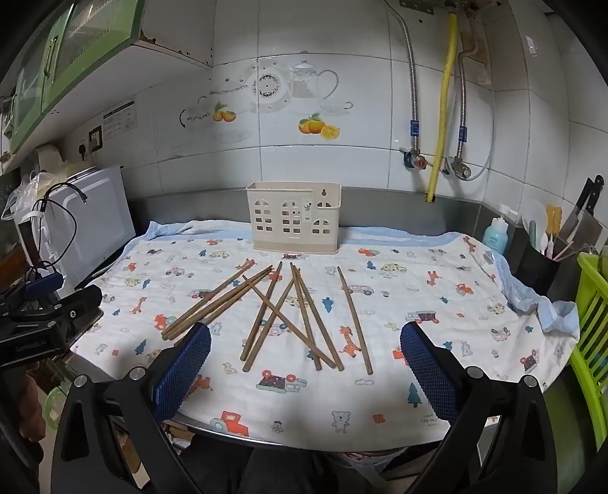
<question>From where this photo was taken, how far away is point (114, 167)?
(A) 79.7 cm (B) 47.3 cm (C) 134.3 cm (D) 226.4 cm</question>
<answer>B</answer>
<question>What distance is there between point (402, 162) and point (294, 434)?
(A) 61.1 cm (B) 13.2 cm (C) 36.7 cm (D) 22.0 cm</question>
<answer>A</answer>
<question>Figure out whether point (150, 100) or point (294, 434) is nearer the camera.
(A) point (294, 434) (B) point (150, 100)</question>
<answer>A</answer>
<question>Measure the straight-line distance from point (186, 373) to point (409, 383).
(A) 97.2 cm (B) 62.5 cm (C) 40.2 cm (D) 25.9 cm</question>
<answer>D</answer>
